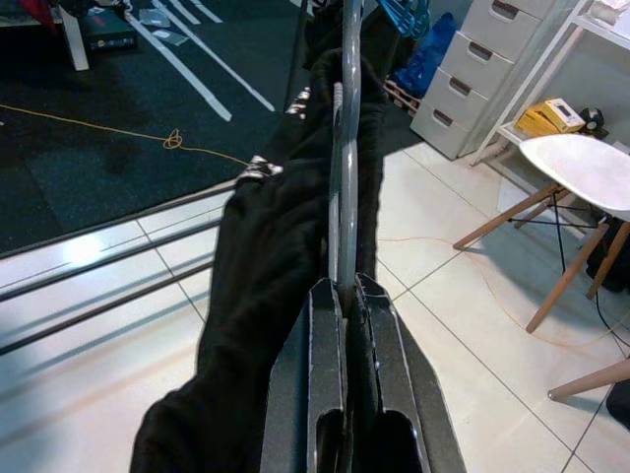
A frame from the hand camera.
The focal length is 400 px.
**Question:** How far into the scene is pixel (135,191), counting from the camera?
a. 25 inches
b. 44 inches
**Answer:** b

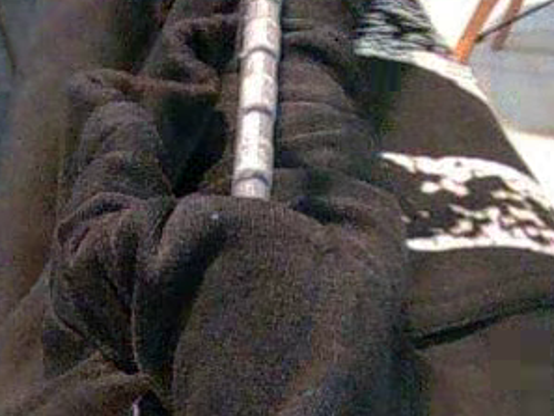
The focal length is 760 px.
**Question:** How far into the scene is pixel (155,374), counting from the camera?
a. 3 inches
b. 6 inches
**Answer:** a

